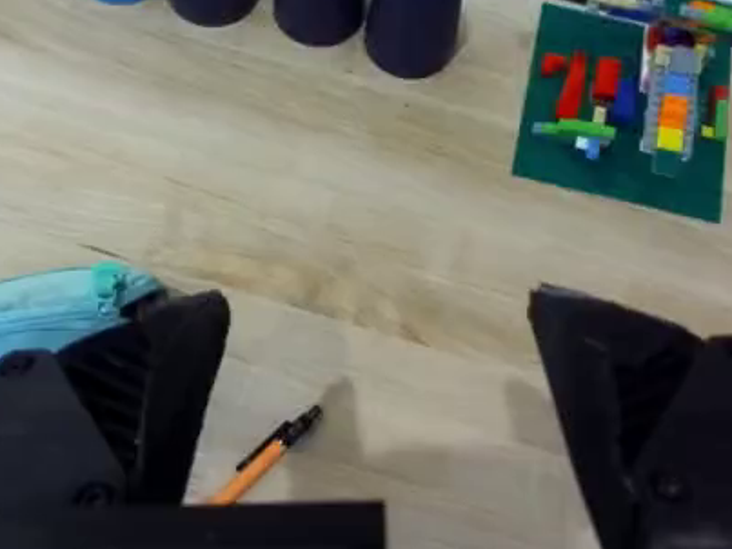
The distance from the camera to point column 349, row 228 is 481 millimetres.
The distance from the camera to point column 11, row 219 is 470 millimetres.
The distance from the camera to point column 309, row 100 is 508 millimetres.
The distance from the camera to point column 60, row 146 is 488 millimetres.
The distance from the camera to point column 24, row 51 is 508 millimetres.
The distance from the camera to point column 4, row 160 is 482 millimetres.
